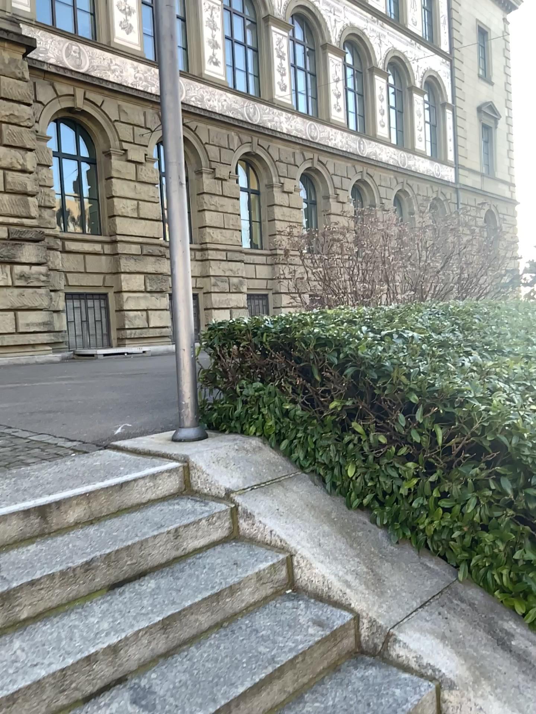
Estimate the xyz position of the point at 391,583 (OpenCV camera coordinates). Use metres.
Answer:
(0.51, 0.97, 2.45)

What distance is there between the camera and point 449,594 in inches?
97.6

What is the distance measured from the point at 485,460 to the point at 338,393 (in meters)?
0.82

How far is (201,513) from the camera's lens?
2.62 m

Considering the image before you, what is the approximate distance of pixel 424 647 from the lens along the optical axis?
2176mm

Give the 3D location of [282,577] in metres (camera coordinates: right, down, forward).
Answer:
(0.06, 0.94, 2.45)

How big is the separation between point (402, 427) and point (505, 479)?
52 cm

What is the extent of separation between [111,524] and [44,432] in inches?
59.6

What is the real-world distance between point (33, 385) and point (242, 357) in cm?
226

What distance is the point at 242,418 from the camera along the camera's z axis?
3.49 m

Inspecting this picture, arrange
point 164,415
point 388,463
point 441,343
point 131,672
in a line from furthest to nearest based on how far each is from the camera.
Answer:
point 164,415 > point 441,343 > point 388,463 > point 131,672

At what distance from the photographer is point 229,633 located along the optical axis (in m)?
2.13

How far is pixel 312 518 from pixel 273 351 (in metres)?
1.08

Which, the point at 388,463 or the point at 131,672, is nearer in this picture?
the point at 131,672

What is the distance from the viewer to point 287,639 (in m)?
2.10

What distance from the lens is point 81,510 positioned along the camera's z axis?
2.53 m

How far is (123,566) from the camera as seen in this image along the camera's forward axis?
2.30 m

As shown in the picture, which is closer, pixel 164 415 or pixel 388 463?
pixel 388 463

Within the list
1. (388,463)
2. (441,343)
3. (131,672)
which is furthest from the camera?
(441,343)

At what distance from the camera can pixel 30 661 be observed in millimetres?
1765

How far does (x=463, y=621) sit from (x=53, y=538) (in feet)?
5.43

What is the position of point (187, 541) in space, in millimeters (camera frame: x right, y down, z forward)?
(-337, 812, 2508)
